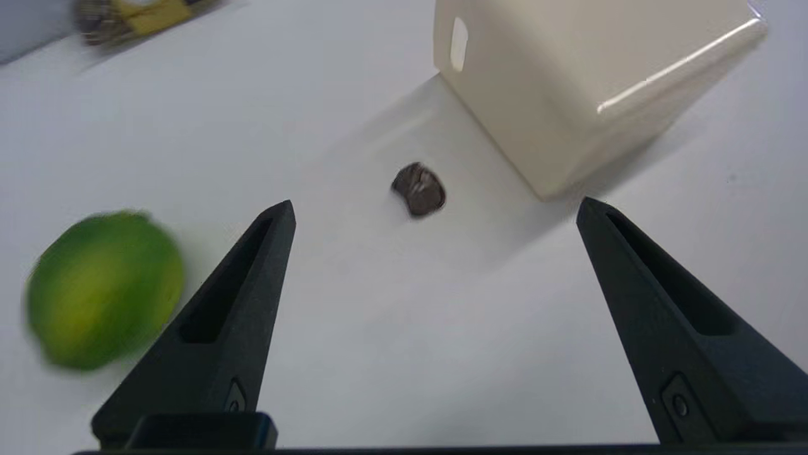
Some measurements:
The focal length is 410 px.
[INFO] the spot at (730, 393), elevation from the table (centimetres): 17.2
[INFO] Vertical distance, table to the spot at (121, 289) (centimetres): 5.3
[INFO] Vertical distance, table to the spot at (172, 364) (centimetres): 17.1
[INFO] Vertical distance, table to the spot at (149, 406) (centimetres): 17.6
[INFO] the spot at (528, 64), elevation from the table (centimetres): 8.4
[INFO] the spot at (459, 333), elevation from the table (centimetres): 0.0
